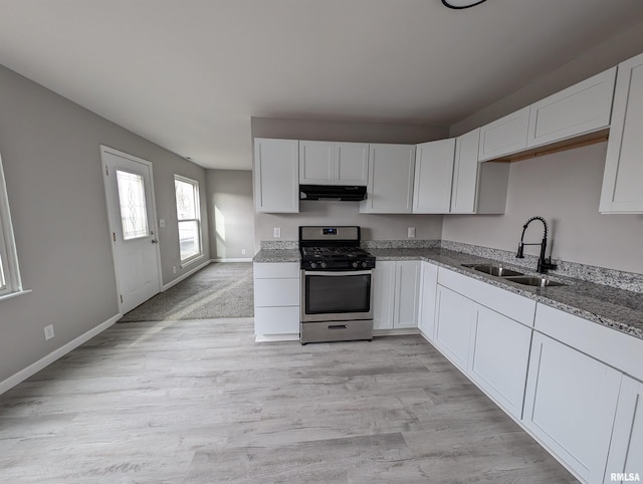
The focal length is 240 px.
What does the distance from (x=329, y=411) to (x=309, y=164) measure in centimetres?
233

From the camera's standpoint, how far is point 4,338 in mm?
1859

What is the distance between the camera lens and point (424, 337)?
2750 mm

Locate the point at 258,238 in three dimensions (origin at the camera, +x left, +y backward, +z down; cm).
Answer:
(80, -303, -4)

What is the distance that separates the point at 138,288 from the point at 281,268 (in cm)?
259

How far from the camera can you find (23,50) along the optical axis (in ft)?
5.57

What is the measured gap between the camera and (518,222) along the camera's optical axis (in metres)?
2.24

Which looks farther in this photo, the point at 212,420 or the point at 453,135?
the point at 453,135

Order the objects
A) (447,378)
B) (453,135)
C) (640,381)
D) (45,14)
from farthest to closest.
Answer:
(453,135) → (447,378) → (45,14) → (640,381)

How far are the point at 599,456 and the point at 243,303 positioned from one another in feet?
11.8

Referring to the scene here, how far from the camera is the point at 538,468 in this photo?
1.36m

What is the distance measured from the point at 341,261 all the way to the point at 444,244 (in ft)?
5.40

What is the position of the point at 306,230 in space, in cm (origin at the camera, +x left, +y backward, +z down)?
(18, -299, -15)

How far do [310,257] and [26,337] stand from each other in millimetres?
2528

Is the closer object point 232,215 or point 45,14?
point 45,14

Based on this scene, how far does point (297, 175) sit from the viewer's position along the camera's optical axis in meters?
2.70

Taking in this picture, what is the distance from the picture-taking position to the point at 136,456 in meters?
1.40

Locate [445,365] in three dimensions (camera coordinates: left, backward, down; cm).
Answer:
(-118, -227, 117)

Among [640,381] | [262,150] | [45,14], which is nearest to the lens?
[640,381]

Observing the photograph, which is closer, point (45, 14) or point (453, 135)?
point (45, 14)

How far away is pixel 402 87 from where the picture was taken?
2199 millimetres

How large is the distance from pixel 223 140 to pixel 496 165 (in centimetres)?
372

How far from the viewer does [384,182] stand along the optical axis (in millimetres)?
2848
